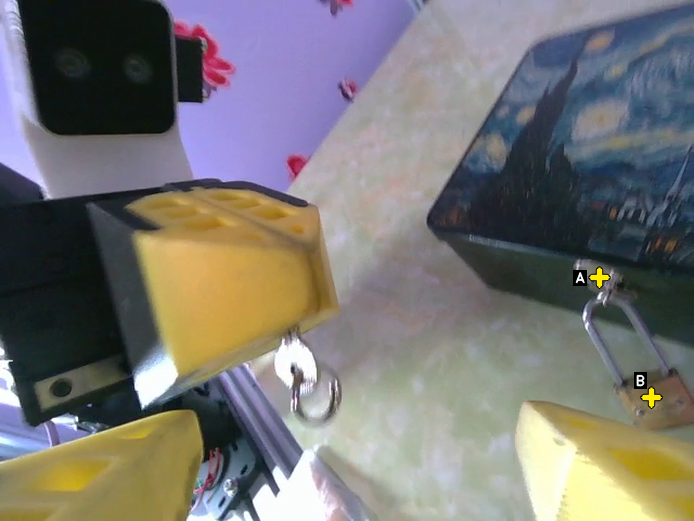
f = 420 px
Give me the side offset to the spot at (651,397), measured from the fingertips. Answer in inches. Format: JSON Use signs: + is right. {"right_in": 5.9}
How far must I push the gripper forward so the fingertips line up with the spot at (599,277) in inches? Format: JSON {"result_in": 4.5}
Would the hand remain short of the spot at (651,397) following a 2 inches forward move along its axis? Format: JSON {"result": true}
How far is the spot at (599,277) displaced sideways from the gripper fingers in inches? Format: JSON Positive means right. {"right_in": 4.7}
